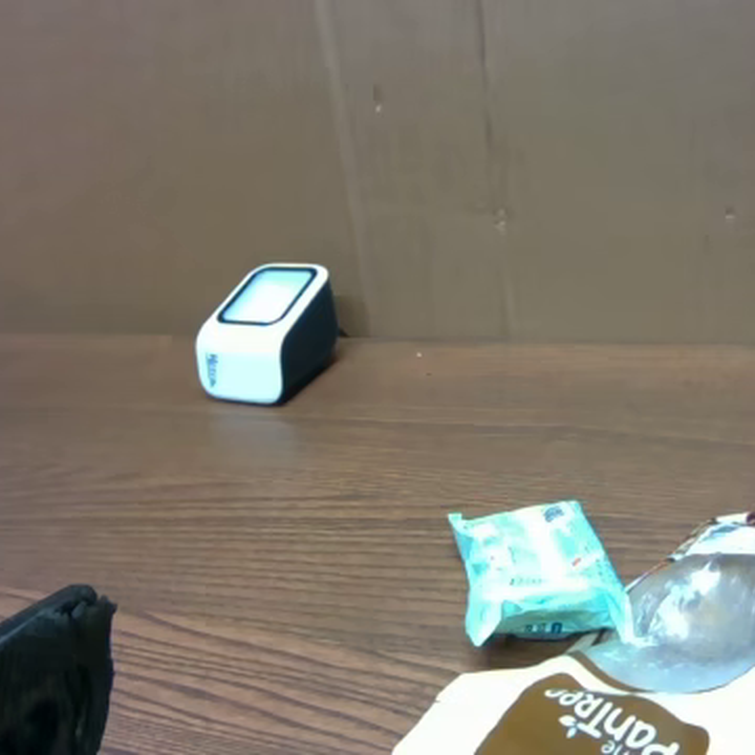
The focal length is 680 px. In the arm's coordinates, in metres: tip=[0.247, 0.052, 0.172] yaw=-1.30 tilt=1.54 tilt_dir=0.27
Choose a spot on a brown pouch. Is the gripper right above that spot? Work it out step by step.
Brown pouch: pixel (579, 718)
Going straight down, the gripper lands: below the picture
Error right in the picture ≈ 0.025 m
Error up in the picture ≈ 0.087 m
Picture right, in the arm's axes = (cos(yaw), sin(yaw)) = (cos(-1.30), sin(-1.30)) = (0.267, -0.964)
Picture up, in the arm's axes = (-sin(yaw), cos(yaw)) = (0.964, 0.267)
Move = error right × picture right + error up × picture up = 0.025 × (0.267, -0.964) + 0.087 × (0.964, 0.267) = (0.091, -0.001) m
New position = tip + move = (0.247, 0.052) + (0.091, -0.001) = (0.338, 0.051) m
Distance to move = √(0.091² + (-0.001)²) = 0.091 m
Lined up (within 0.02 m)? 0.091 ≥ 0.02, so no
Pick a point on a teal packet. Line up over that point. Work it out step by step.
Teal packet: pixel (531, 569)
Going straight down, the gripper lands: below the picture
Error right in the picture ≈ 0.015 m
Error up in the picture ≈ 0.178 m
Picture right, in the arm's axes = (cos(yaw), sin(yaw)) = (cos(-1.30), sin(-1.30)) = (0.267, -0.964)
Picture up, in the arm's axes = (-sin(yaw), cos(yaw)) = (0.964, 0.267)
Move = error right × picture right + error up × picture up = 0.015 × (0.267, -0.964) + 0.178 × (0.964, 0.267) = (0.176, 0.033) m
New position = tip + move = (0.247, 0.052) + (0.176, 0.033) = (0.423, 0.085) m
Distance to move = √(0.176² + 0.033²) = 0.179 m
Lined up already (within 0.02 m)? 0.179 ≥ 0.02, so no
